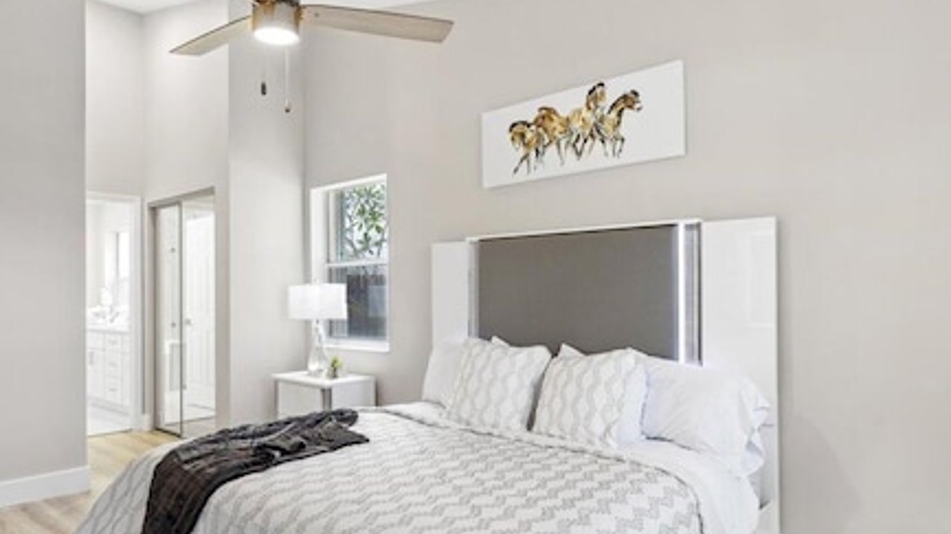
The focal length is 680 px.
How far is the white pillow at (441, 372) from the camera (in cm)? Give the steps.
Edge pixels: (457, 338), (435, 404)
True size ~ 38.7 cm
Size in pixels = sqrt((457 - 435)**2 + (404 - 338)**2) = 70 px
Depth = focal length * true size / size in pixels = 680 * 38.7 / 70 = 375.9 cm
